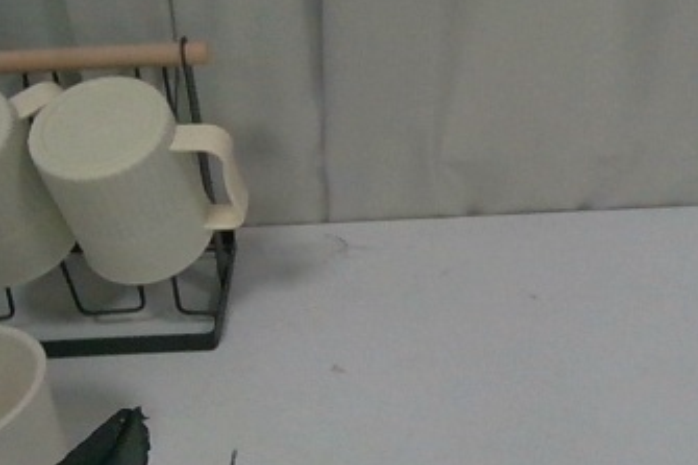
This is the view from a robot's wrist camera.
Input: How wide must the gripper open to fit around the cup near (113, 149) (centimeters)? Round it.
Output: Maybe 9 centimetres.
